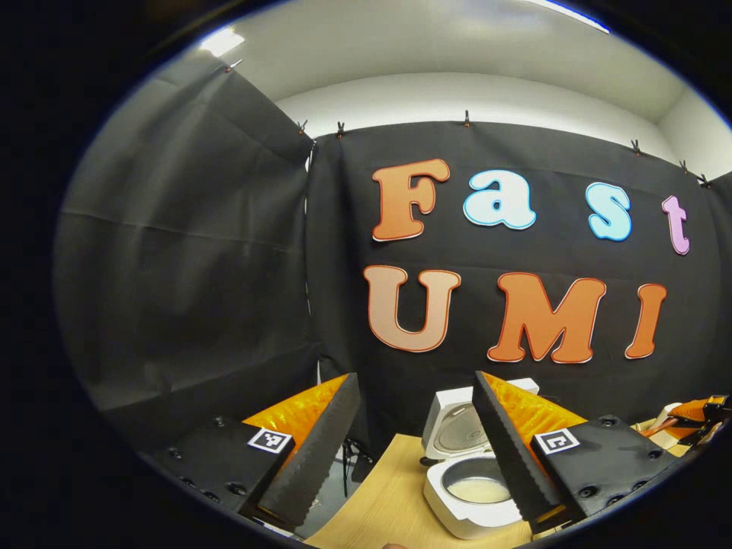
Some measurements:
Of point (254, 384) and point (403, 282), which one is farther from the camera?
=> Point (403, 282)
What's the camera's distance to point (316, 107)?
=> Approximately 101.5 centimetres
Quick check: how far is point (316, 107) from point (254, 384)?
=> Approximately 143.2 centimetres
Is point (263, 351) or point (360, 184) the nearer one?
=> Point (263, 351)
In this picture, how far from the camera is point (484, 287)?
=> Approximately 65.0 centimetres
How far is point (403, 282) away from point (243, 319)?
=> Approximately 51.4 centimetres
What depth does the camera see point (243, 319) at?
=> Approximately 61.9 centimetres
